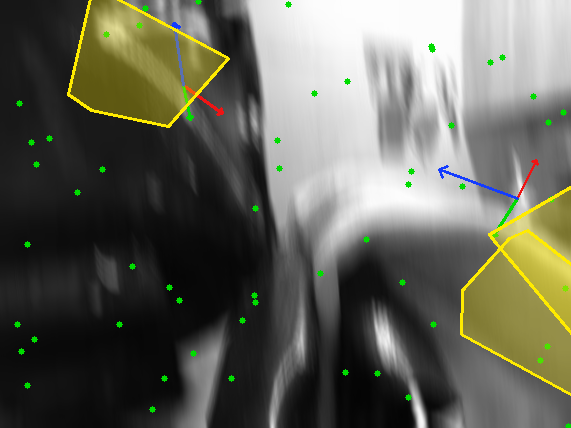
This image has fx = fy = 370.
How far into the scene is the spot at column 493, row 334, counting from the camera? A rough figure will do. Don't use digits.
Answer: eight centimetres
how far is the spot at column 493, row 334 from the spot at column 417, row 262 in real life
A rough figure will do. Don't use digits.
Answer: two centimetres
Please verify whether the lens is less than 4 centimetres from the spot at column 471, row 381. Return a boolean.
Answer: false
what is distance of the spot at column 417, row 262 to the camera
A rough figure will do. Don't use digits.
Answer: eight centimetres
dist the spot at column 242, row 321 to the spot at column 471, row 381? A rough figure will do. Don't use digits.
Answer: five centimetres
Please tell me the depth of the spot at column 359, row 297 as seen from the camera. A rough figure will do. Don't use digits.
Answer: six centimetres
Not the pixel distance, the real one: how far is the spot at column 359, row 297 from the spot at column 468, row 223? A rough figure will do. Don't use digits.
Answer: three centimetres
